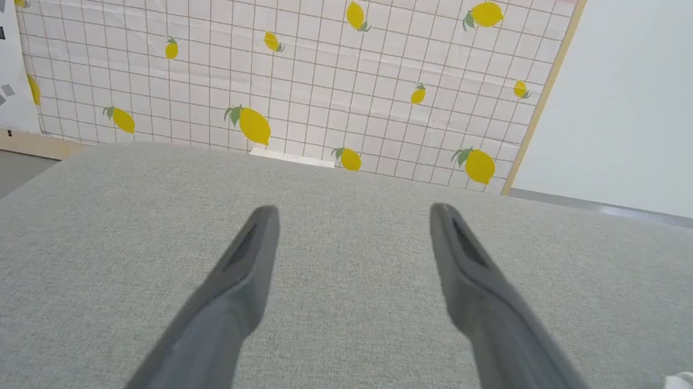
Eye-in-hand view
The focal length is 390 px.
Do you think pixel x=579, y=113 or pixel x=510, y=84 is closer to the camera? Tell me briefly.
Answer:
Closer: pixel x=510, y=84
What's the range from the camera to pixel x=9, y=377? Roughly is fine. Tell me briefly.
Answer:
The camera is 20 cm from pixel x=9, y=377.
Could you check which is nearer to the camera, pixel x=404, y=65 or pixel x=575, y=340? Tell me briefly.
Answer:
Pixel x=575, y=340 is closer to the camera.
